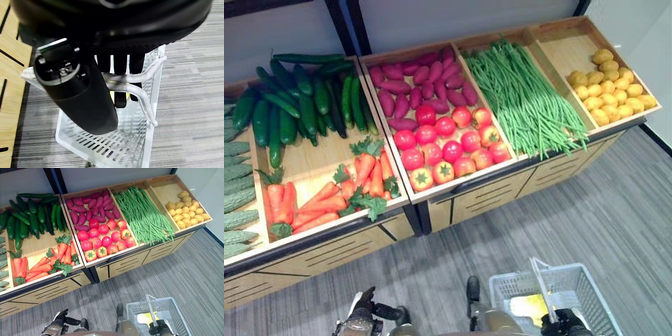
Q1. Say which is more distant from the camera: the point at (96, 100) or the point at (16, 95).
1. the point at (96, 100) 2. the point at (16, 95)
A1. 2

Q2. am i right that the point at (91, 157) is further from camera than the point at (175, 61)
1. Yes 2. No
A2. 2

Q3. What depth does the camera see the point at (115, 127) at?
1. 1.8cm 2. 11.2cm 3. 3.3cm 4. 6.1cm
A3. 2

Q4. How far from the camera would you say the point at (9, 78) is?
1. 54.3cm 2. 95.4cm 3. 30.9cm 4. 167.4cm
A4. 1

